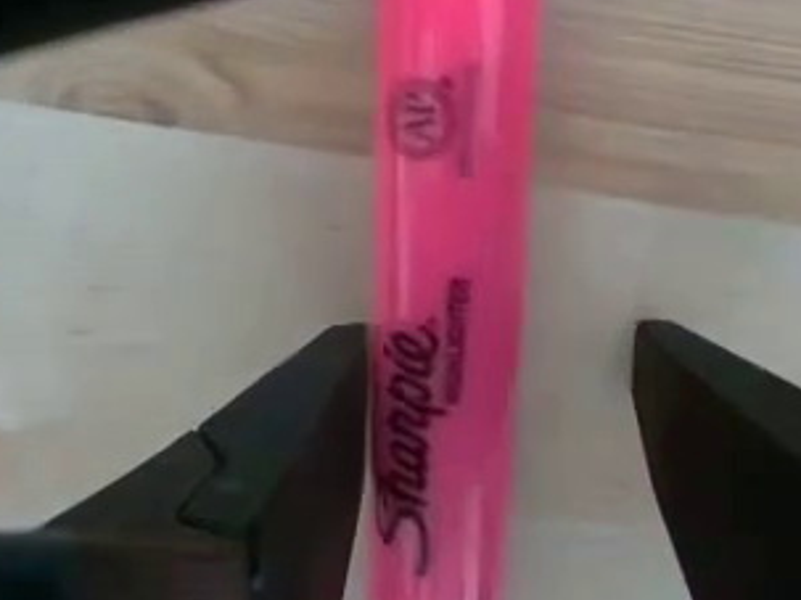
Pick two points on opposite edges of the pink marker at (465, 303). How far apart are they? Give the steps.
Real span ≈ 1.6 cm
Endpoints: (379, 299), (522, 307)
Span in the image = √((522 − 379)² + (307 − 299)²) = 143 px
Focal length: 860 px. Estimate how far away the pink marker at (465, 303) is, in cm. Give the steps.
Depth = focal length × real span ÷ span in the image = 860 × 1.6 ÷ 143 = 9.6 cm
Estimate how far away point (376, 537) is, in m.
0.104
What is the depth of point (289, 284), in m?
0.107
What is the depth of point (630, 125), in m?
0.103
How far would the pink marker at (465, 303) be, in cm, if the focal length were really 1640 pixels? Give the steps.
Depth = focal length × real span ÷ span in the image = 1640 × 1.6 ÷ 143 = 18.3 cm
